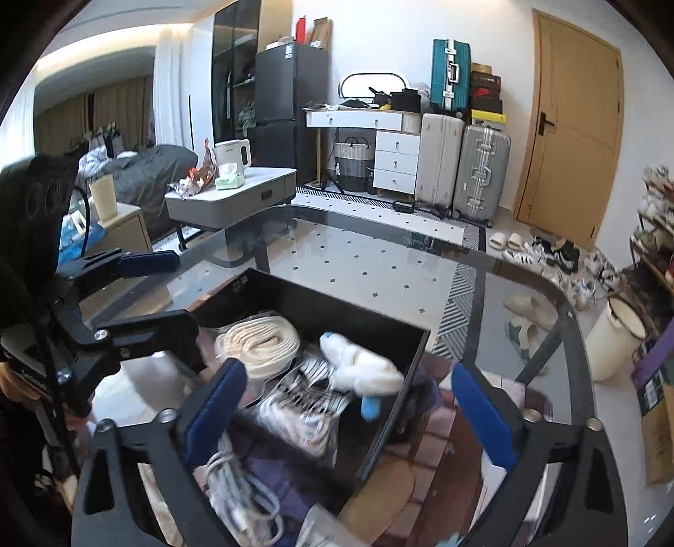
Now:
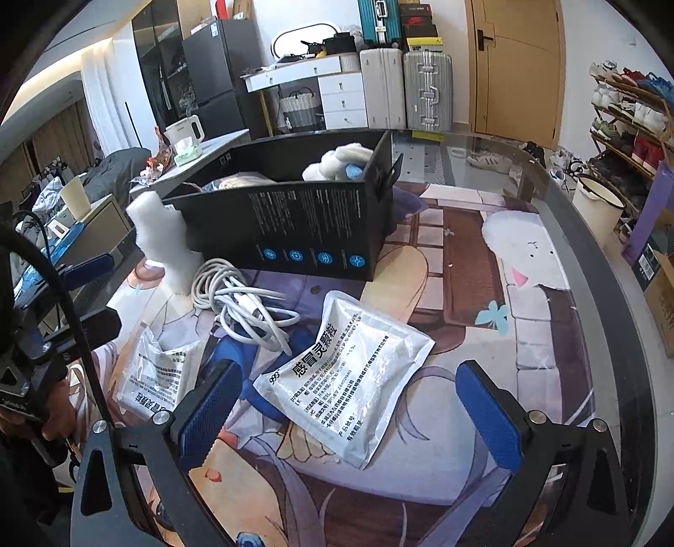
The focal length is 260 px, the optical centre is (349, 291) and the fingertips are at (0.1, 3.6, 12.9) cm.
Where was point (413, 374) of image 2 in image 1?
out of view
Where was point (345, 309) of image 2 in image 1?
[321, 533]
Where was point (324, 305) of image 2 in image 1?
[304, 522]
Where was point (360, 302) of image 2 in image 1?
[337, 522]
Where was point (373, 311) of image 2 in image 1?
[346, 536]
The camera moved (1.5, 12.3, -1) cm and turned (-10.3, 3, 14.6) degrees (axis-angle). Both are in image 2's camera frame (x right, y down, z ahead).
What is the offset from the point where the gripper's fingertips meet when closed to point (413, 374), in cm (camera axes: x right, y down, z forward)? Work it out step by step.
Match in image 1: out of view, so can't triangulate
Depth by eye ≈ 13.0 cm
Right of the camera ≈ 3.4 cm
Down from the camera ≈ 4.4 cm
From the fingertips = (right, down, depth) - fingertips = (3.4, 4.4, 13.0) - (0.1, 3.6, 12.9) = (3.3, 0.8, 0.1) cm
If I closed now, would that point be between the fingertips? maybe
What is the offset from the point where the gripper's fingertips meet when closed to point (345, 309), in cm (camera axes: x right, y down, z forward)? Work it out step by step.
Match in image 1: (321, 533)
Lens distortion: too large to triangulate
Depth by eye ≈ 14.7 cm
Right of the camera = (x - centre x) · depth / focal length = (345 - 349) · 14.7 / 260 = -0.2 cm
Down from the camera = (y - centre y) · depth / focal length = (309 - 291) · 14.7 / 260 = 1.0 cm
From the fingertips = (right, down, depth) - fingertips = (-0.2, 1.0, 14.7) - (0.1, 3.6, 12.9) = (-0.3, -2.6, 1.8) cm
If I closed now, would that point be between the fingertips? no
